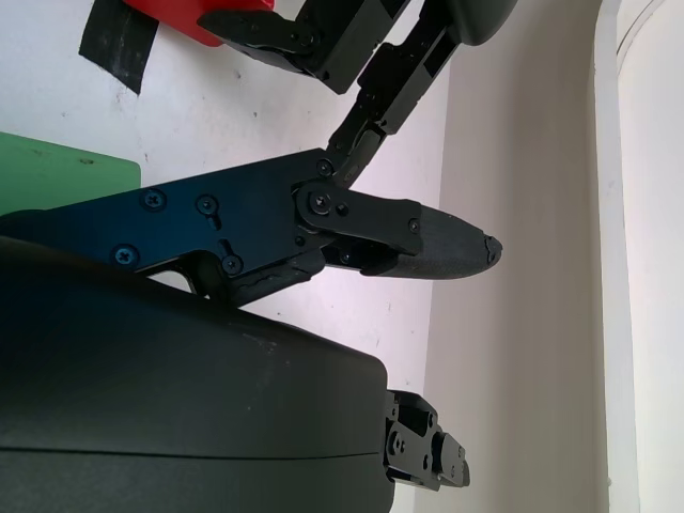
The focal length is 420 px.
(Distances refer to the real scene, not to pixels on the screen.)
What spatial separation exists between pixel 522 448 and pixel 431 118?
59.5 cm

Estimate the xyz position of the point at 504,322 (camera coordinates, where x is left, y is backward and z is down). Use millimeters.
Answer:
(-297, -808, 125)

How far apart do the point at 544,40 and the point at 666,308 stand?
63.6cm

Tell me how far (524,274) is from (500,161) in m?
0.26

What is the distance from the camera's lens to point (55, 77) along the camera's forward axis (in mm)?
163

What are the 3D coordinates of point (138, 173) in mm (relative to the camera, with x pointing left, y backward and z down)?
(73, -143, -29)

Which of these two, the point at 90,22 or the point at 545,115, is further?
the point at 545,115

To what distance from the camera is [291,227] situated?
0.282ft

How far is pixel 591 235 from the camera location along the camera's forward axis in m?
0.72

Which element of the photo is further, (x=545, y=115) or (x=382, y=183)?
(x=545, y=115)

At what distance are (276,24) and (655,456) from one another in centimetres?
82.8

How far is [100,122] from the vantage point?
0.592 ft

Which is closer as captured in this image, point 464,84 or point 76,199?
point 76,199

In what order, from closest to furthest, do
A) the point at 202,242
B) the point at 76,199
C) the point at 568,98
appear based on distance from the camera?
the point at 202,242, the point at 76,199, the point at 568,98

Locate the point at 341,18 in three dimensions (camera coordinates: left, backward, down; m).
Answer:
(0.005, -0.196, -0.112)

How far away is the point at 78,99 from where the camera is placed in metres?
0.17

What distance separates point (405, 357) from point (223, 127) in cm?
41.2

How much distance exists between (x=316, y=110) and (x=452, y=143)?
649 millimetres

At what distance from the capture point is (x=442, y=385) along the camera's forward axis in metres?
0.80

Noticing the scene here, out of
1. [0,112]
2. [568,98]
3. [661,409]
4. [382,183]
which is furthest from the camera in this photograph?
[568,98]

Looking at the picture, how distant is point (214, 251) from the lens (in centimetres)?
7.7

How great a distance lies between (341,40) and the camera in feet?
0.65

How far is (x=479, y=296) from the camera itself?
2.740ft
